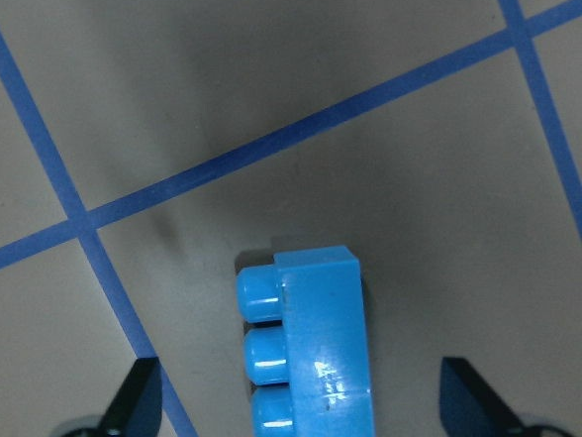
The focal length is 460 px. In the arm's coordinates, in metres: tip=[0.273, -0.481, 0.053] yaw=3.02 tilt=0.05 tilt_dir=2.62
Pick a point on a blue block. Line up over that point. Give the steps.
Blue block: pixel (312, 357)
Where the gripper would land: (295, 336)
Error right in the picture ≈ 0.006 m
Error up in the picture ≈ -0.009 m
Picture right, in the arm's axes = (cos(yaw), sin(yaw)) = (cos(3.02), sin(3.02)) = (-0.993, 0.121)
Picture up, in the arm's axes = (-sin(yaw), cos(yaw)) = (-0.121, -0.993)
Move = error right × picture right + error up × picture up = 0.006 × (-0.993, 0.121) + (-0.009) × (-0.121, -0.993) = (-0.005, 0.010) m
Goal = tip + move = (0.273, -0.481) + (-0.005, 0.010) = (0.268, -0.471) m
Length of the move = √((-0.005)² + 0.010²) = 0.011 m
Lined up to begin with (within 0.02 m)? 0.011 < 0.02, so yes
